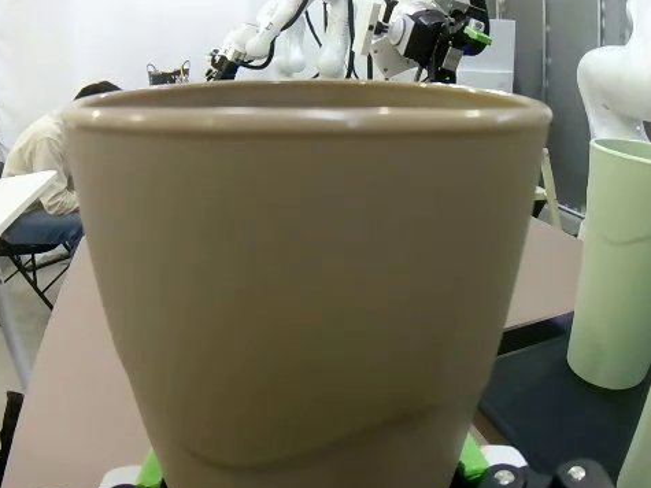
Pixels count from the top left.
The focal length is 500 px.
**Question:** The point at <566, 32> nearer to the lens than the point at <134, 39>? True or false?
**Answer:** False

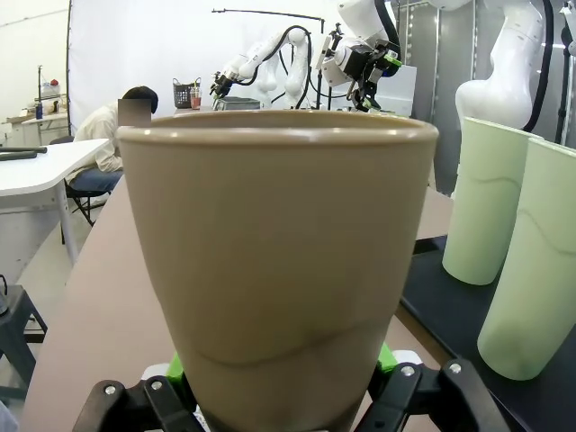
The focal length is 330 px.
**Question:** The point at <465, 312> nearer to the lens than the point at <186, 44>? True or false?
**Answer:** True

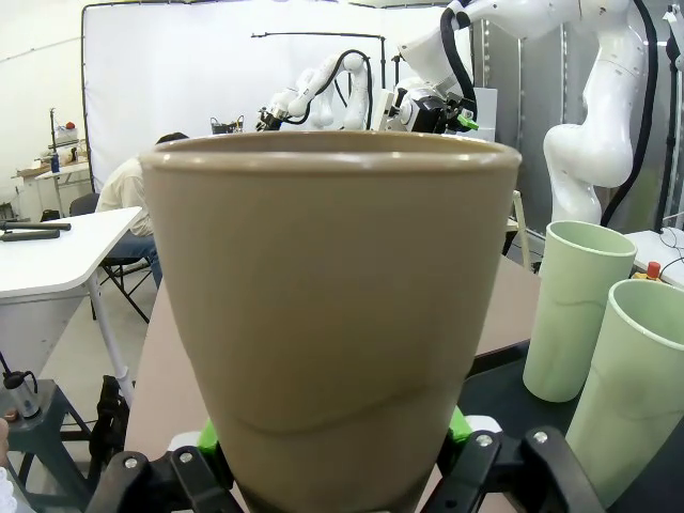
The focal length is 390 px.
**Question:** The point at <52, 159> nearer to the lens than the point at <589, 24>? True or false?
**Answer:** False

